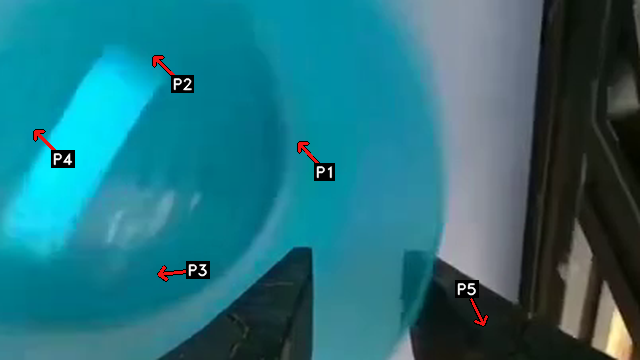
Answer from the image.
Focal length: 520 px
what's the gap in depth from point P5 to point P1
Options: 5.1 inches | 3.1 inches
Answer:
3.1 inches
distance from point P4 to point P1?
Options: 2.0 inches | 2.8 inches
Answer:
2.8 inches
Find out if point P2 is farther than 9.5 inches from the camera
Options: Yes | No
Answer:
No
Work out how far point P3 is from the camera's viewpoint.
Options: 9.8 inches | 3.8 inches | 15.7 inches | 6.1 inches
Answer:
6.1 inches
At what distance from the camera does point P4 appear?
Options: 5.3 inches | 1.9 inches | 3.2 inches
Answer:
5.3 inches
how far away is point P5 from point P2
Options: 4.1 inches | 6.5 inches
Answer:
4.1 inches
